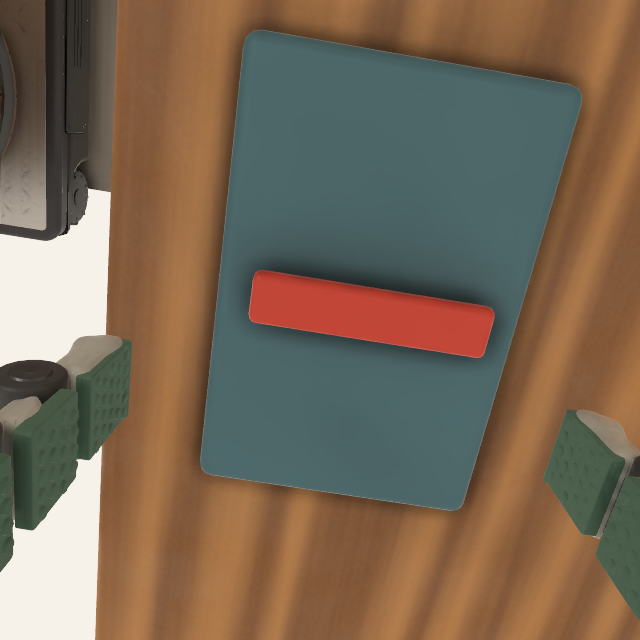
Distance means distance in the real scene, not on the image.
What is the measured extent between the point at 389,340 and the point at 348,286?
0.026 m

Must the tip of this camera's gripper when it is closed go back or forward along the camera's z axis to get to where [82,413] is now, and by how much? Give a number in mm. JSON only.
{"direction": "back", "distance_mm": 25}

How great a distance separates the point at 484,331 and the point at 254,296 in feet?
0.280

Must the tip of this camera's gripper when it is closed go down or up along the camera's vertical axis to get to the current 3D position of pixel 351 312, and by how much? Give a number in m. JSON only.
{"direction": "up", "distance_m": 0.027}

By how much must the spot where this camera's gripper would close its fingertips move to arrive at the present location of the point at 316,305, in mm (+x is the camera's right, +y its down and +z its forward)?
(-8, -30, 50)

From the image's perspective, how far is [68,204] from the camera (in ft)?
2.854

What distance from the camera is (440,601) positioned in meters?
0.273

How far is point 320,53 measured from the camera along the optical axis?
0.599ft

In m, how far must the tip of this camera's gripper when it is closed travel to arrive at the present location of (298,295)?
0.061

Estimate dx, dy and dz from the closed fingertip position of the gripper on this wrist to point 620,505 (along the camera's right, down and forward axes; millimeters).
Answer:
(59, 16, -30)

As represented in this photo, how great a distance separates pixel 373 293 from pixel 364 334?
0.016 m

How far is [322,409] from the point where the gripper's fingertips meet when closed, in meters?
0.079

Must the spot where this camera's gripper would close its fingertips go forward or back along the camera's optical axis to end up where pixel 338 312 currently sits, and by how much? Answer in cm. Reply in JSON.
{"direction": "forward", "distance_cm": 5.1}

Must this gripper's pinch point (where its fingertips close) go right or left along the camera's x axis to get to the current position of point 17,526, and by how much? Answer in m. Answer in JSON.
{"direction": "left", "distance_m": 0.064}

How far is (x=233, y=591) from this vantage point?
0.273m

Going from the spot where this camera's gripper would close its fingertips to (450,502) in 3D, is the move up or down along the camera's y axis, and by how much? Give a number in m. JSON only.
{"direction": "down", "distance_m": 0.056}

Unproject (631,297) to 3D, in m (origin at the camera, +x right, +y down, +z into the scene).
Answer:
(0.126, -0.009, 0.220)

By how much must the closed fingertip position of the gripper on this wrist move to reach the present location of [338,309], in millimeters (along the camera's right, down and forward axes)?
(0, -28, 50)

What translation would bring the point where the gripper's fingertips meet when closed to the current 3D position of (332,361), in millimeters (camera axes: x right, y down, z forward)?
(-2, -8, 71)

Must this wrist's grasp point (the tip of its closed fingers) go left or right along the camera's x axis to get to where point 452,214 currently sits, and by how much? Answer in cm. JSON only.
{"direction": "right", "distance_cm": 4.2}
